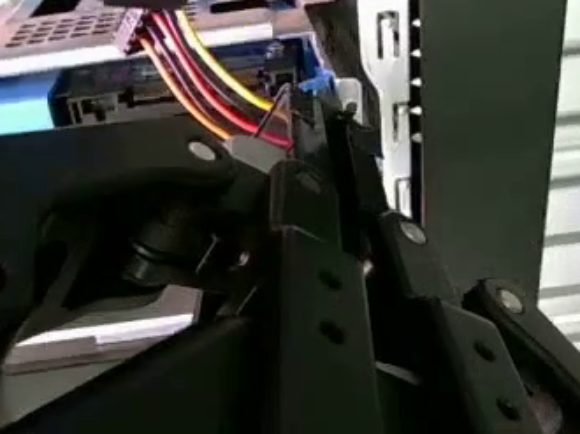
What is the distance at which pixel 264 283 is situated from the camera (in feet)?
0.31

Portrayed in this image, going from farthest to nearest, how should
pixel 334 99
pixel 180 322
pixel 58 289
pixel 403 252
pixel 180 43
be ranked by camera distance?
pixel 180 322, pixel 334 99, pixel 180 43, pixel 403 252, pixel 58 289

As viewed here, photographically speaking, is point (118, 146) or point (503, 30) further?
point (503, 30)

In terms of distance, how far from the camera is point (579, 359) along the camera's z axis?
0.375 feet

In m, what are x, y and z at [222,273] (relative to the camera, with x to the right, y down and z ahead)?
(-0.011, 0.009, 0.114)

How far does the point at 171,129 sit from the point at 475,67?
91 mm

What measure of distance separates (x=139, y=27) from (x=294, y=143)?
45mm

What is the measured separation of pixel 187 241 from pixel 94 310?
0.058 feet

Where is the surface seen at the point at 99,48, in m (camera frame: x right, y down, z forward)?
(-0.052, -0.046, 0.186)

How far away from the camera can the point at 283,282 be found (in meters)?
0.09

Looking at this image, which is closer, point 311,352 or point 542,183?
point 311,352

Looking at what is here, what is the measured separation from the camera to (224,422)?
74 millimetres

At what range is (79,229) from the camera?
9.5 cm

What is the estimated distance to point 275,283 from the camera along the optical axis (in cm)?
9.0

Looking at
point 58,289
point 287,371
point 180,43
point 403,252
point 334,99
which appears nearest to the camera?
point 287,371

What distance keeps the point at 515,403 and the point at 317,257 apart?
32 millimetres

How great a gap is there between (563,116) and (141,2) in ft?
1.04

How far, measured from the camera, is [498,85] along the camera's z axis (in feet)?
0.57

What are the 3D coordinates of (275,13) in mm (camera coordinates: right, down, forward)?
(-5, -61, 206)

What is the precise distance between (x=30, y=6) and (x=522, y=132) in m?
0.17

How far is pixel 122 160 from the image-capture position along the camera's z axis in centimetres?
9.9

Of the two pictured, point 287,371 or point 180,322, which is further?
point 180,322

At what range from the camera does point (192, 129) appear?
11.7cm
